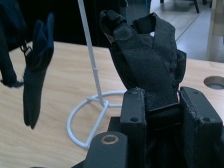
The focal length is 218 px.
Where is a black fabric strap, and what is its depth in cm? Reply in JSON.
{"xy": [145, 58], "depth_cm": 11.6}
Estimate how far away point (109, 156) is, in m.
0.063
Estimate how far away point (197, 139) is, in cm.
7.6
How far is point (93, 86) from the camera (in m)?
0.421
